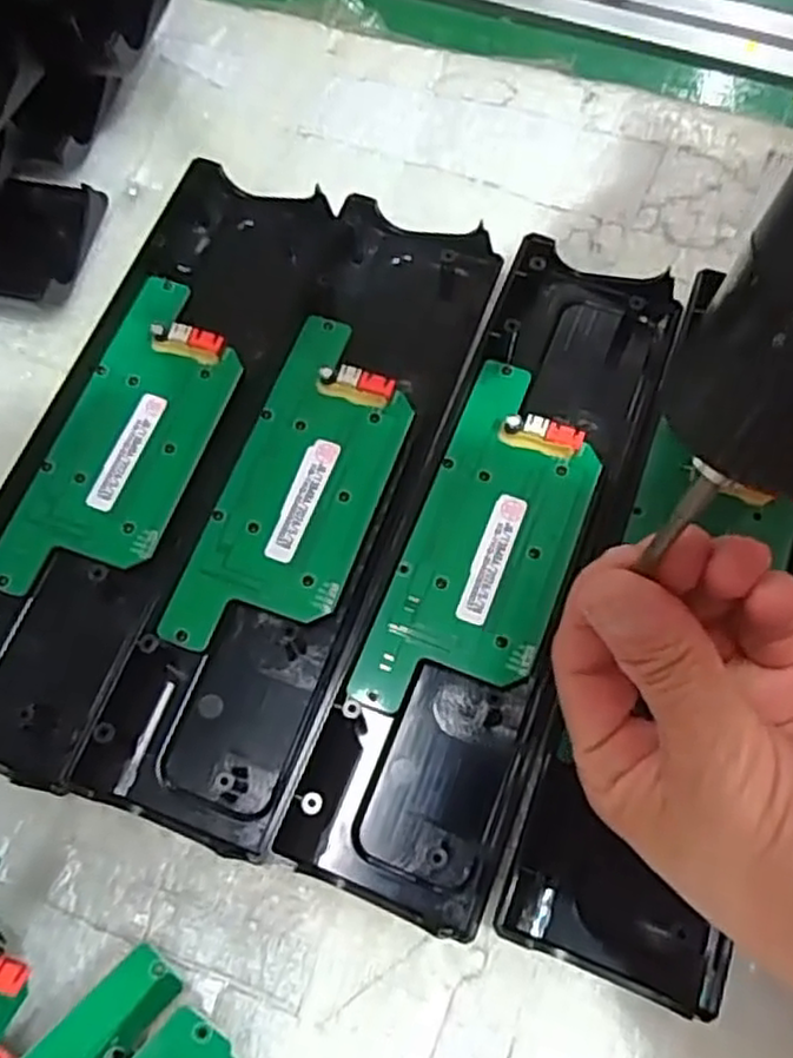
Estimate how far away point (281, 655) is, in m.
0.28
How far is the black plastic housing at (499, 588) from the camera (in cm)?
27.2
